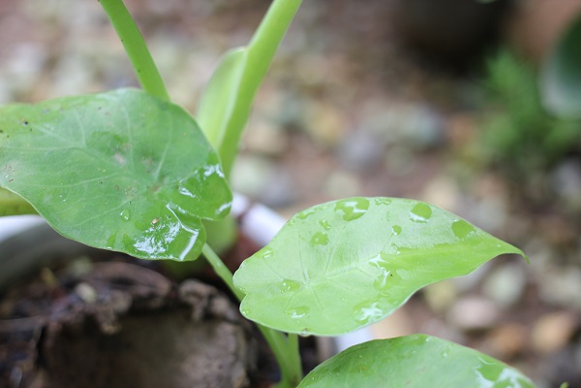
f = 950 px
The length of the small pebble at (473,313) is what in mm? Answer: Looks like 32mm.
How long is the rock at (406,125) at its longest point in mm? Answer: Approximately 58mm.
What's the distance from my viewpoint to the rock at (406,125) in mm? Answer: The rock at (406,125) sits about 678mm away.
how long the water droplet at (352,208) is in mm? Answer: Looks like 11mm.
